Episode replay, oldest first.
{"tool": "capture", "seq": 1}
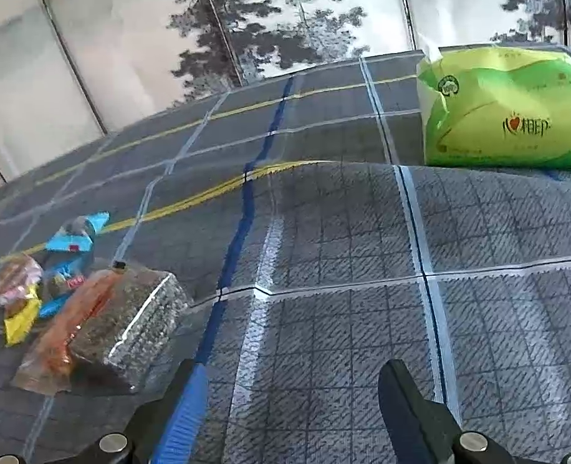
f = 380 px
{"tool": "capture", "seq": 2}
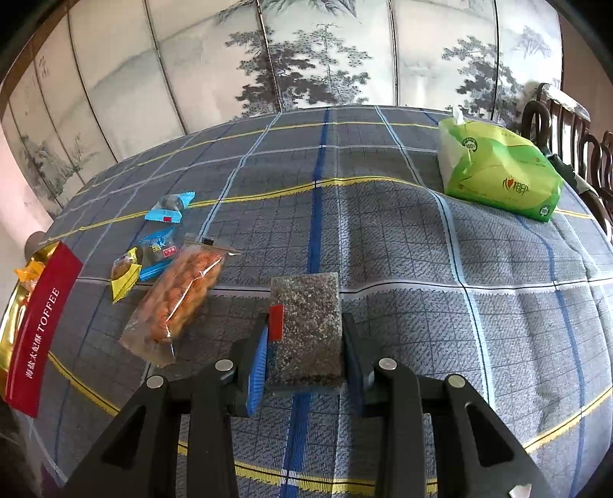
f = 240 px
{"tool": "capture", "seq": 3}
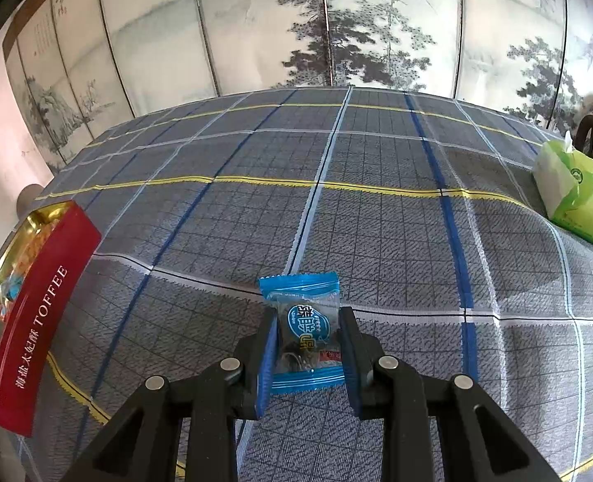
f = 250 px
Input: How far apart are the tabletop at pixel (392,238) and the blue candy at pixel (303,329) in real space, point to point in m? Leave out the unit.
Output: 0.088
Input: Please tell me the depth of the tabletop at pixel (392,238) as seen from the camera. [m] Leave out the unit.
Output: 0.159
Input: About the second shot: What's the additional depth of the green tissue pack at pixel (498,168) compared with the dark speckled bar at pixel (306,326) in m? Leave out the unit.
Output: 0.039
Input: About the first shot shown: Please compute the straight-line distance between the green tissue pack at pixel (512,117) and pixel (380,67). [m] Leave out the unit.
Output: 0.311
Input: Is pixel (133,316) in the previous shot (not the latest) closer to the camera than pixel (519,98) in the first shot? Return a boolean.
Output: True
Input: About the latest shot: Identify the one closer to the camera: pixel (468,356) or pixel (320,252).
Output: pixel (468,356)
